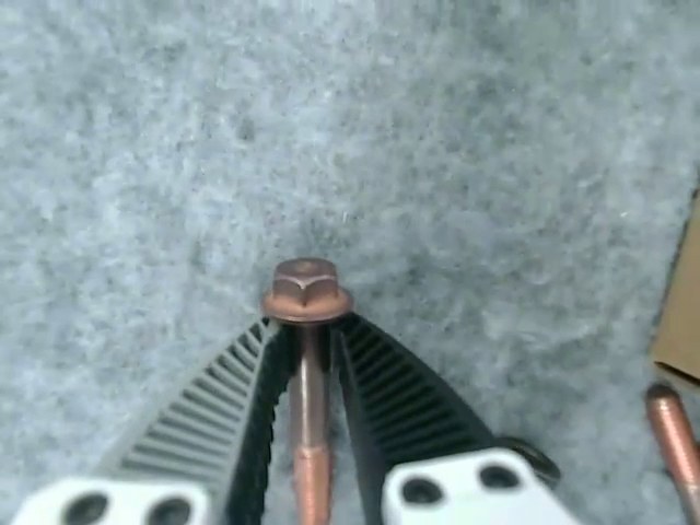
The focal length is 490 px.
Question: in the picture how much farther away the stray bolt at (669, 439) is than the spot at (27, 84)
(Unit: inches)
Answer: 1.0in

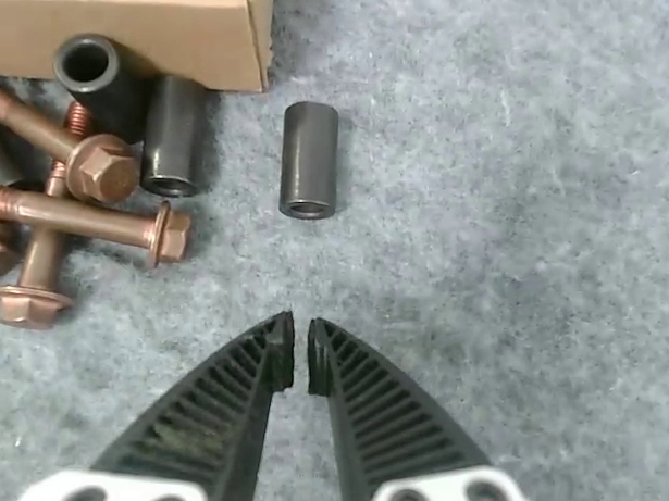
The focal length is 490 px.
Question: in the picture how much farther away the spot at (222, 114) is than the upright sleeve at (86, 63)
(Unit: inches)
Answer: 1.2in

